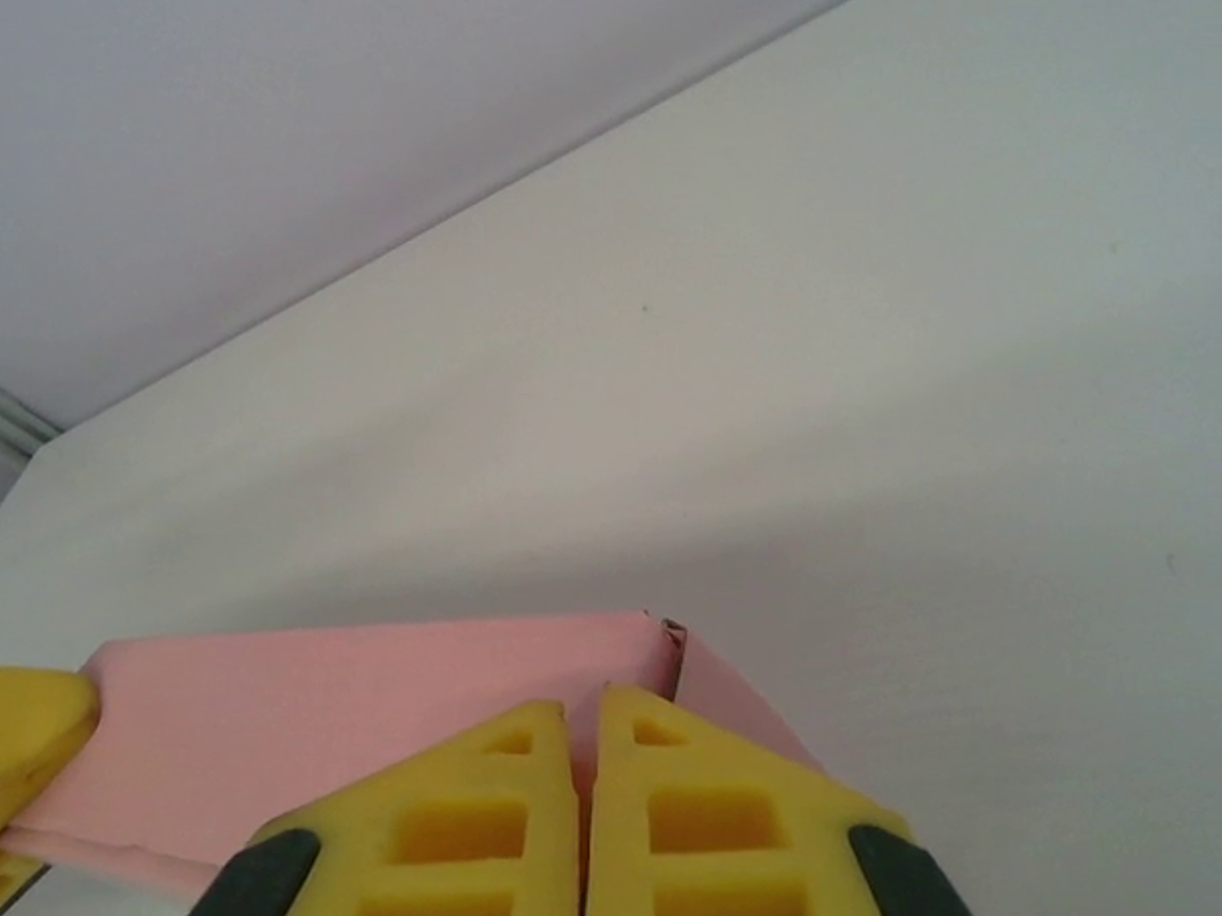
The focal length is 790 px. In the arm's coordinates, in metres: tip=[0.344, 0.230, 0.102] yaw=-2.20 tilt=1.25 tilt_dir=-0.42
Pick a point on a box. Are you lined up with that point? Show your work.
Box: pixel (331, 702)
Going straight down, the gripper lands at: (846, 897)
Error right in the image ~ -0.036 m
Error up in the image ~ 0.009 m
Image right, in the arm's axes = (cos(yaw), sin(yaw)) = (cos(-2.20), sin(-2.20)) = (-0.589, -0.808)
Image up, in the arm's axes = (-sin(yaw), cos(yaw)) = (0.808, -0.589)
Move = error right * image right + error up * image up = -0.036 * (-0.589, -0.808) + 0.009 * (0.808, -0.589) = (0.028, 0.024) m
New position = tip + move = (0.344, 0.230) + (0.028, 0.024) = (0.372, 0.254) m
Length of the move = sqrt(0.028**2 + 0.024**2) = 0.037 m
Lined up (within 0.02 m)? 0.037 >= 0.02, so no
